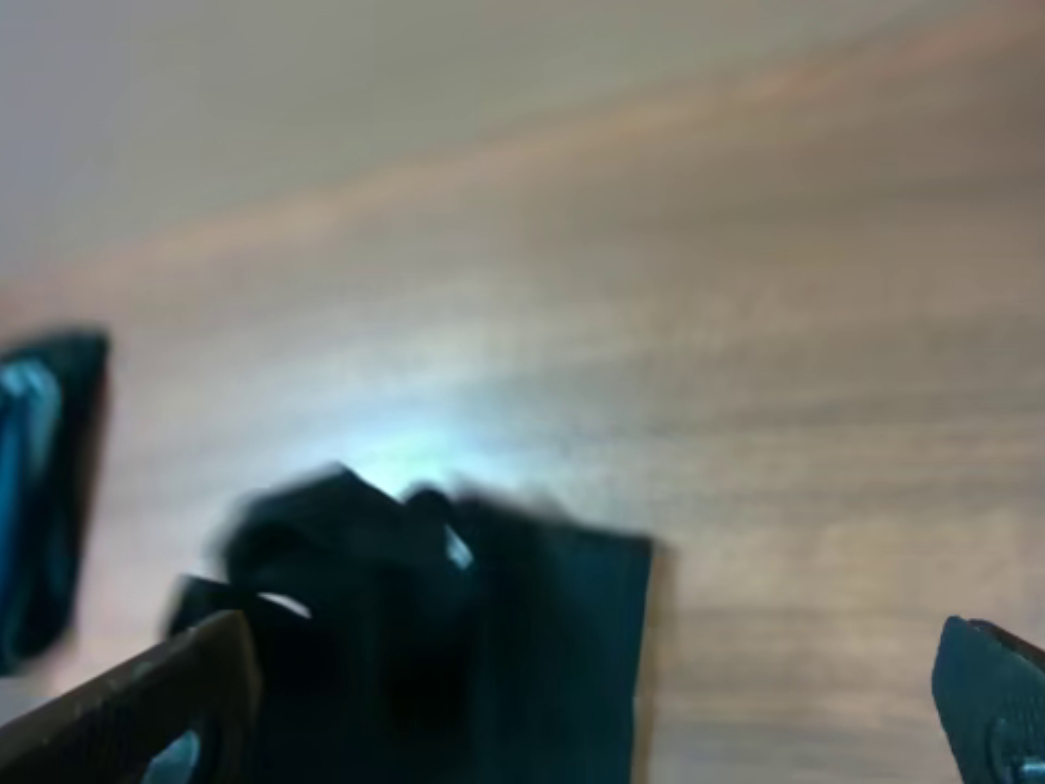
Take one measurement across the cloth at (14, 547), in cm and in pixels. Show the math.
True size ~ 24.9 cm
Edge pixels: (14, 351), (14, 669)
Apparent size = 669 - 351 = 318 px
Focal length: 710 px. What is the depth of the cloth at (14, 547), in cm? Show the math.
Distance from the camera = focal length * true size / apparent size = 710 * 24.9 / 318 = 55.6 cm
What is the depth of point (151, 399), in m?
0.573
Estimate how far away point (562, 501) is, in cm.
42.5
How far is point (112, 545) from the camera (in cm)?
54.8
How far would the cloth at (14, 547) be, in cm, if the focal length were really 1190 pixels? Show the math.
Distance from the camera = focal length * true size / apparent size = 1190 * 24.9 / 318 = 93.2 cm
